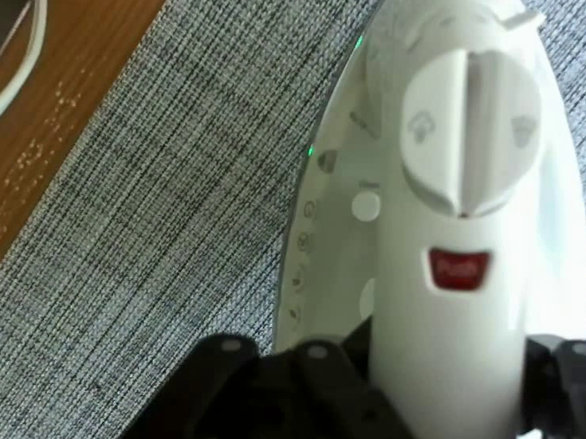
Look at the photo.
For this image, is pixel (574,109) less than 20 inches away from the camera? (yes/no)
Yes

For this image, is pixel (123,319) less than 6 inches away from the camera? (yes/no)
No

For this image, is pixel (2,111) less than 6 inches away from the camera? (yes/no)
No

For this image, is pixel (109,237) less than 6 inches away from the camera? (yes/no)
No

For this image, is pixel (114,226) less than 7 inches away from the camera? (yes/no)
No

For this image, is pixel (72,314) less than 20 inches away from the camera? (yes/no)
Yes

